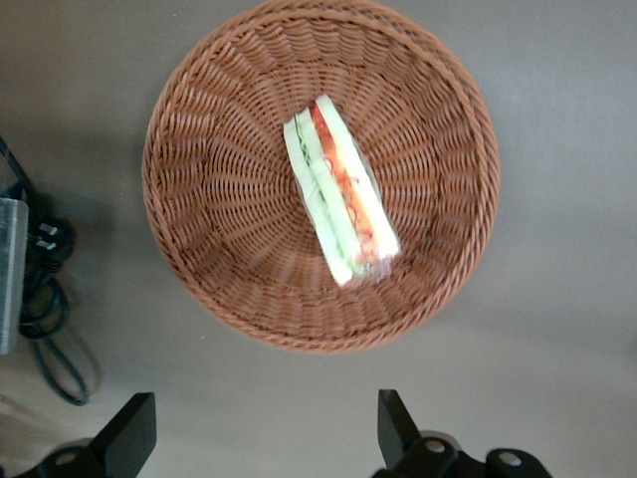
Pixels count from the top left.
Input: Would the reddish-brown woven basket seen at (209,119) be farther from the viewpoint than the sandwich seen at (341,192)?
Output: yep
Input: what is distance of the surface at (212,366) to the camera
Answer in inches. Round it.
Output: I'd estimate 17 inches.
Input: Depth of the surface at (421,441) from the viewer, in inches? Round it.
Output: Around 4 inches.
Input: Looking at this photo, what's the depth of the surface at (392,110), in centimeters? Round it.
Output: 33 centimeters.
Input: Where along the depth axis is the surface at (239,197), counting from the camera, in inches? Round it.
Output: The camera is 14 inches from the surface at (239,197).
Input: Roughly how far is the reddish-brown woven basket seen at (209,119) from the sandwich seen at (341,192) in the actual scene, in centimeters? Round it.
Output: Just about 15 centimeters.
